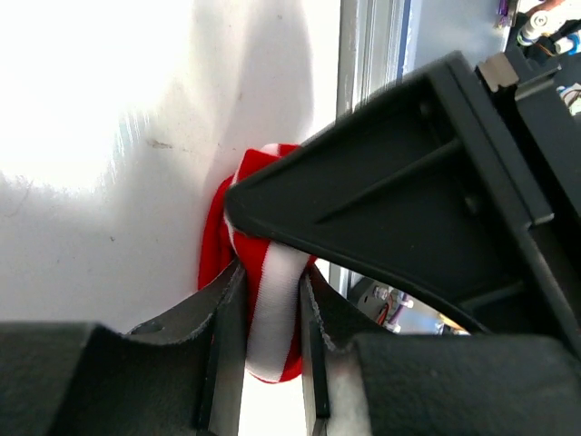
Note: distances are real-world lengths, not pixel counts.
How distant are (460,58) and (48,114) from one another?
0.11m

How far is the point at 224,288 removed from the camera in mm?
104

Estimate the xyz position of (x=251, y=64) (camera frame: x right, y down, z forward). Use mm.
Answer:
(-15, -61, 138)

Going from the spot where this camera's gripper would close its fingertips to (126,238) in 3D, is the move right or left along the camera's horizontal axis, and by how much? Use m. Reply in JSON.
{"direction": "left", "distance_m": 0.046}

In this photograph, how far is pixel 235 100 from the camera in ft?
0.45

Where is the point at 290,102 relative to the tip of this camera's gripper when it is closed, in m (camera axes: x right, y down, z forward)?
(0.007, -0.072, 0.015)

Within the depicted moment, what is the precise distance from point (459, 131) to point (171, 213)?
0.09m

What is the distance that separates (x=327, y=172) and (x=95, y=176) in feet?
0.22

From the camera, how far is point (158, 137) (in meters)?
0.11

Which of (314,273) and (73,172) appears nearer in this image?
(73,172)

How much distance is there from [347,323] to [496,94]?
7.1cm

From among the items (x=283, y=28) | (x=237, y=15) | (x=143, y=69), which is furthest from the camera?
(x=283, y=28)

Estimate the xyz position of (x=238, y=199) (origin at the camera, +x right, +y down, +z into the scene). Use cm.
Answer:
(-1.7, -0.7, 12.1)

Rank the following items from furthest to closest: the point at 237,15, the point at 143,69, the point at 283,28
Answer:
1. the point at 283,28
2. the point at 237,15
3. the point at 143,69

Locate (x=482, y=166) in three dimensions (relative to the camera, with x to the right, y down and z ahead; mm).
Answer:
(48, -13, 88)

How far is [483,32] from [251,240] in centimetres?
47.2

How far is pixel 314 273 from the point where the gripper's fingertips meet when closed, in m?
0.03

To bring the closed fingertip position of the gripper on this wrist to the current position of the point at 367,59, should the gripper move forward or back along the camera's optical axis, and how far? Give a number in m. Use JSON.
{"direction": "forward", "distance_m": 0.061}

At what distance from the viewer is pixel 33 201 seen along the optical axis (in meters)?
0.09

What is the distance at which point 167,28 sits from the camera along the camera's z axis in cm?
10.6

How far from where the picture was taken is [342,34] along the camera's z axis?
0.19 m

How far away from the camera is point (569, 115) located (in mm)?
89

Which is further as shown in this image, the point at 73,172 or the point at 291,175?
the point at 291,175

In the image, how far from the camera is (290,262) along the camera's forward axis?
4.71 inches

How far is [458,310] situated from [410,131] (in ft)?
0.17

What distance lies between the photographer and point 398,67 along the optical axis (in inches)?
9.81
